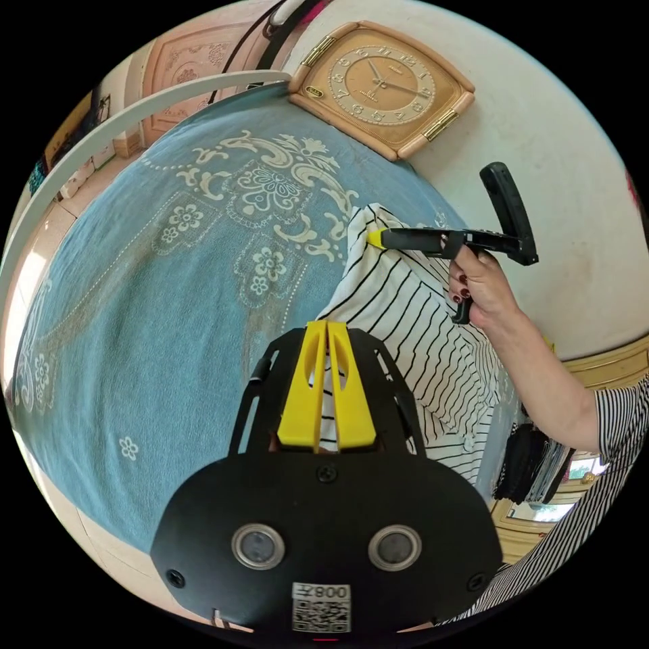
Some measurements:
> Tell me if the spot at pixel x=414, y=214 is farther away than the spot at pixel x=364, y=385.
Yep
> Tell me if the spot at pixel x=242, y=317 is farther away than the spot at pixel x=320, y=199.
Nope
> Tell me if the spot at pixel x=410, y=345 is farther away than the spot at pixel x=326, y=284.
Yep
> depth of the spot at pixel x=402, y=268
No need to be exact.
24cm
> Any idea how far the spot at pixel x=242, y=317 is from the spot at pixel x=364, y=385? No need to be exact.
11cm
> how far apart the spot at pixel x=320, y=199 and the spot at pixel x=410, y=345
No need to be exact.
21cm
